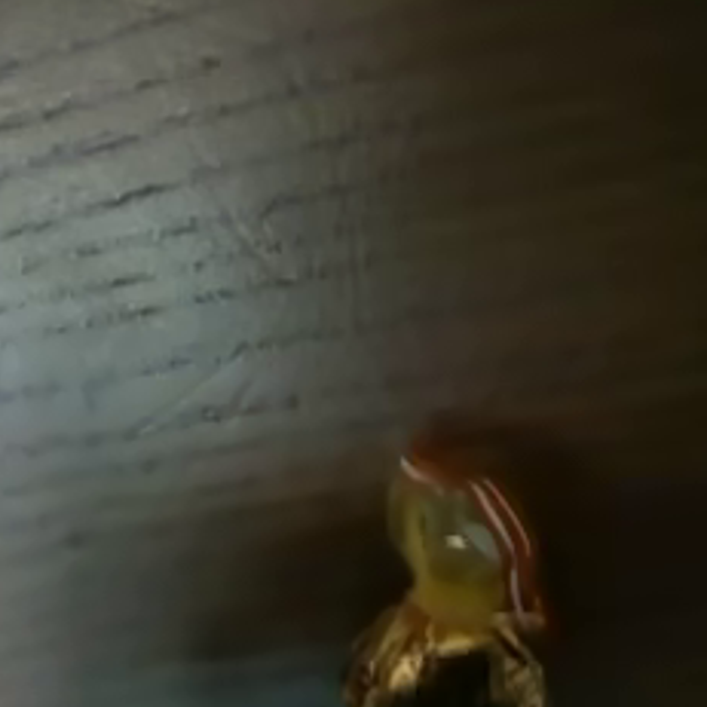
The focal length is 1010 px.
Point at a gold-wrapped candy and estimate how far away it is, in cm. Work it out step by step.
Location: (442, 684)
Edges: (347, 694), (543, 694)
Span in the image = 543 - 347 = 196 px
Actual span ~ 2.0 cm
Distance = focal length * actual span / span in the image = 1010 * 2.0 / 196 = 10.3 cm
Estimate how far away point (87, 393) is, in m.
0.109
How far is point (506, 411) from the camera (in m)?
0.110
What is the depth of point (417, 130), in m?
0.104
